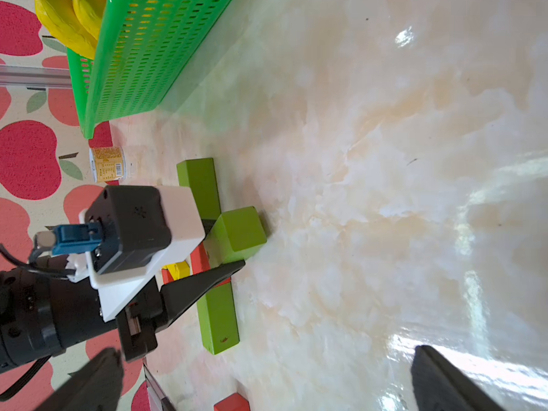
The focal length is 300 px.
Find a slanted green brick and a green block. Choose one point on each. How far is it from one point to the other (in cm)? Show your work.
Slanted green brick: at (235, 240), depth ≈ 22.3 cm
Green block: at (217, 315), depth ≈ 30.3 cm
Gap in the image plane ≈ 8.6 cm
Depth gap = 30.3 − 22.3 = 8.0 cm
Straight-line distance = √(gap in the image plane² + depth gap²) = √(8.6² + 8.0²) = 11.7 cm
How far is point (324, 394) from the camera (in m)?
0.214
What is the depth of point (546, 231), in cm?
10.7
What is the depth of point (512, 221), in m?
0.115
